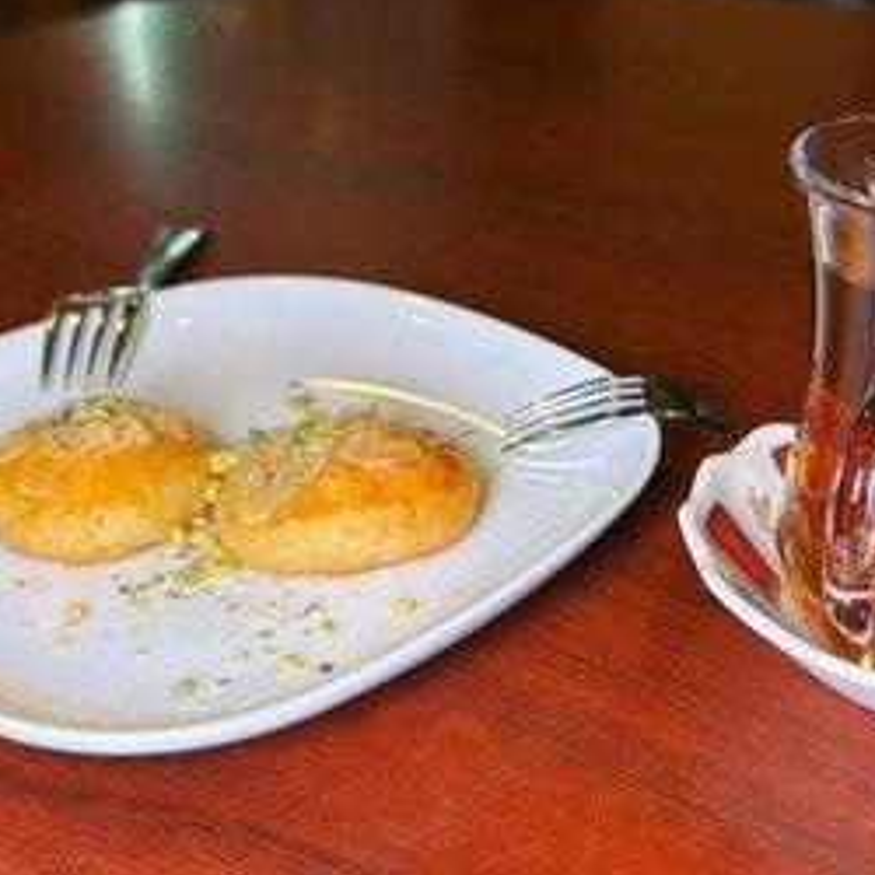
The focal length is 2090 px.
lens-to-round pastry at <341, 495> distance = 40.6 cm
distance from camera to the white square plate at <211, 635> = 38.9 cm
depth reading for the silver fork at <610, 407> = 44.7 cm
farther from lens, the surface at <400, 372> or the surface at <278, 533> = the surface at <400, 372>
Distance (the silver fork at <610, 407>, the white square plate at <211, 635>) = 10.4 cm
the surface at <596, 572> depth estimate = 41.1 cm
depth reading for the surface at <652, 421> = 44.2 cm
dist the round pastry at <341, 495> to the surface at <652, 421> = 7.3 cm
